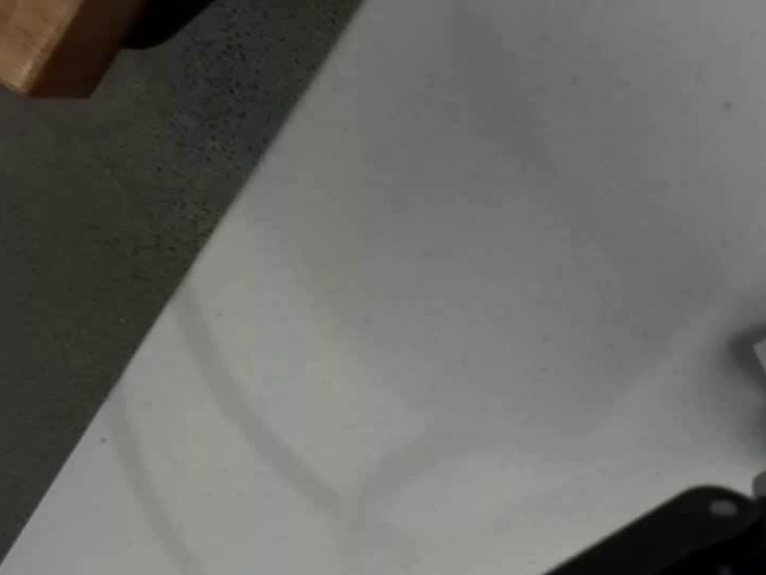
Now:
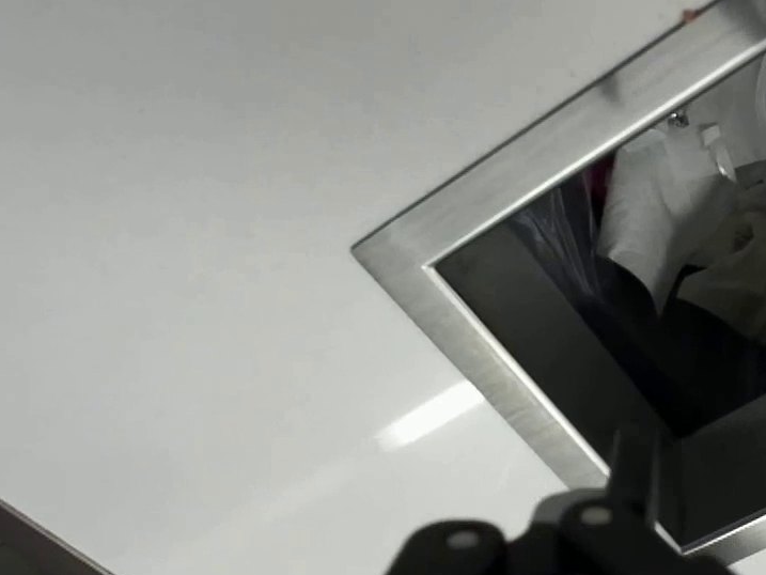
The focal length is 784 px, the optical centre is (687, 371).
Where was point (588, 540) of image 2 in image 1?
on the gripper
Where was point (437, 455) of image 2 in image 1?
out of view
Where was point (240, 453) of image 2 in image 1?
out of view
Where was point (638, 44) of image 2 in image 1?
out of view
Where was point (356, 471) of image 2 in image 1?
out of view
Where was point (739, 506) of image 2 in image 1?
out of view
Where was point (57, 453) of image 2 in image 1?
out of view
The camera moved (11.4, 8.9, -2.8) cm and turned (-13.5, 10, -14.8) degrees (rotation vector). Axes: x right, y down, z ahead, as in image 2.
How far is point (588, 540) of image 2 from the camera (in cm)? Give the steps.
Match in image 1: it moves with the camera, so can't triangulate
Depth ≈ 11.2 cm
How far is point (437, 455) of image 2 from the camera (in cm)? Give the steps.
Match in image 1: out of view, so can't triangulate
Depth ≈ 29.5 cm
